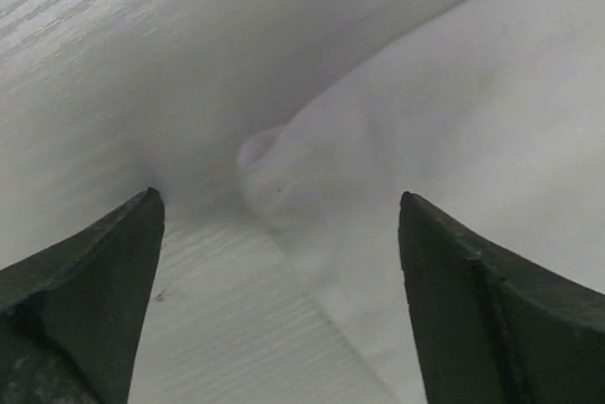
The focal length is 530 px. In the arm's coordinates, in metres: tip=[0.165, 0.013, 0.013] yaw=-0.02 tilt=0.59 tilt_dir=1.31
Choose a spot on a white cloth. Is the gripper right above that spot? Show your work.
White cloth: at (576, 110)
Spot straight below the gripper: (273, 195)
Offset right in the image ≈ 0.093 m
Offset up in the image ≈ 0.024 m
Image right, in the arm's axes = (cos(yaw), sin(yaw)) = (cos(-0.02), sin(-0.02)) = (1.000, -0.020)
Image up, in the arm's axes = (-sin(yaw), cos(yaw)) = (0.020, 1.000)
Move = offset right × image right + offset up × image up = 0.093 × (1.000, -0.020) + 0.024 × (0.020, 1.000) = (0.093, 0.022) m
Target = tip + move = (0.165, 0.013) + (0.093, 0.022) = (0.258, 0.035) m
Distance to move = √(0.093² + 0.022²) = 0.096 m
Lined up (within 0.02 m)? 0.096 ≥ 0.02, so no
